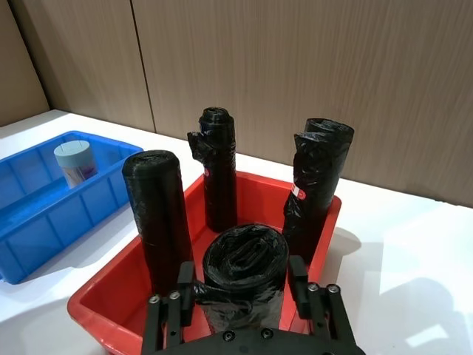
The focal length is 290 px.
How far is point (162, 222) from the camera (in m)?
0.243
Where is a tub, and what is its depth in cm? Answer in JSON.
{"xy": [76, 163], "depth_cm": 42.2}
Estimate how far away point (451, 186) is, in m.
0.422
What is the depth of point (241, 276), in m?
0.139
